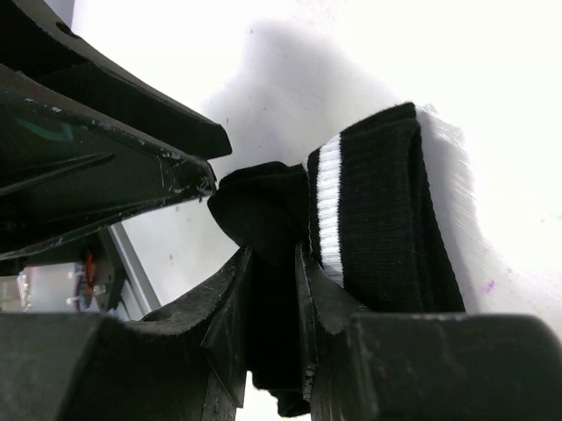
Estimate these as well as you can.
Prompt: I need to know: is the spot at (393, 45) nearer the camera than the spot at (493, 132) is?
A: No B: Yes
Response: A: No

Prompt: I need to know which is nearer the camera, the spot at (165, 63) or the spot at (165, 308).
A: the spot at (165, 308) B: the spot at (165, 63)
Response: A: the spot at (165, 308)

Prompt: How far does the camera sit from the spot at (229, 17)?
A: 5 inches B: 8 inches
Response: B: 8 inches

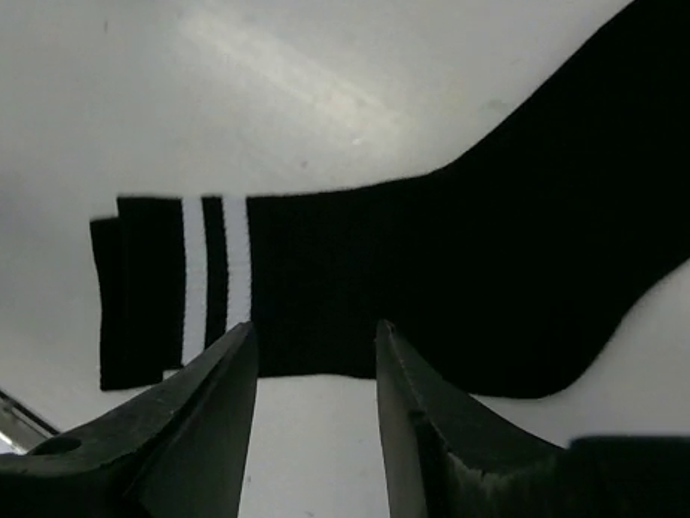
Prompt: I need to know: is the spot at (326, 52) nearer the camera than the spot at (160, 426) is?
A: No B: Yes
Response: A: No

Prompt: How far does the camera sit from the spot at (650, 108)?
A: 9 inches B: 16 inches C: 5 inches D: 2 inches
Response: A: 9 inches

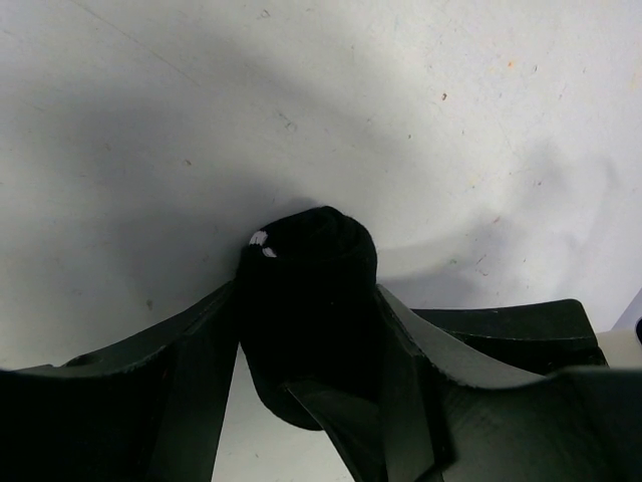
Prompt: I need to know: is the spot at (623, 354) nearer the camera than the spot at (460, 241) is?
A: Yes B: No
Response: A: Yes

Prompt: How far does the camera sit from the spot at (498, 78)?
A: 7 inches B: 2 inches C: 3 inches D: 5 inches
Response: A: 7 inches

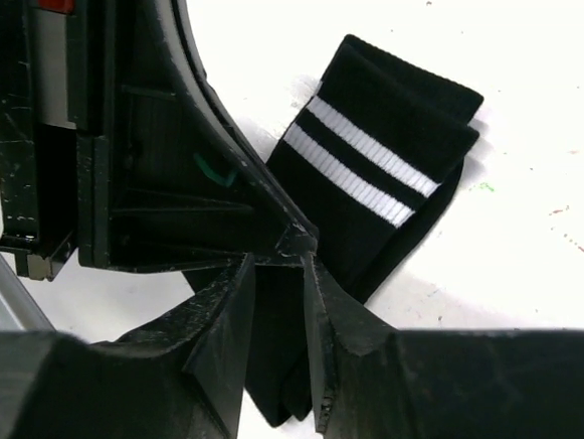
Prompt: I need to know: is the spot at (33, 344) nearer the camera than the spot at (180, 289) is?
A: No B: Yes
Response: B: Yes

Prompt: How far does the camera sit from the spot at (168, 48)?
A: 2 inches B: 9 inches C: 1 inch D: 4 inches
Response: D: 4 inches

